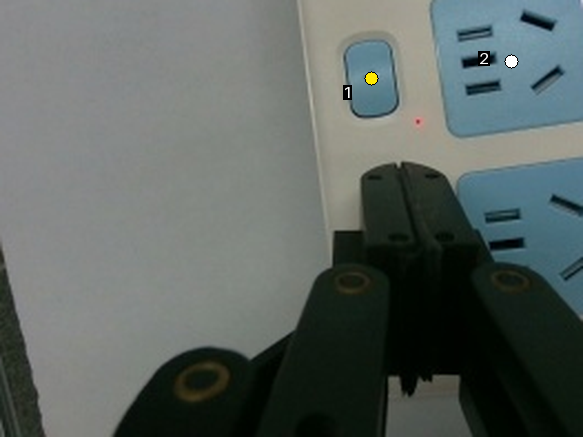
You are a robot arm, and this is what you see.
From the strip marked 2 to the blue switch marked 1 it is 0.032 meters.
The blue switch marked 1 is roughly 0.011 meters across.
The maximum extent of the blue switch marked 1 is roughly 0.018 meters.
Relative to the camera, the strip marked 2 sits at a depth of 0.109 meters.
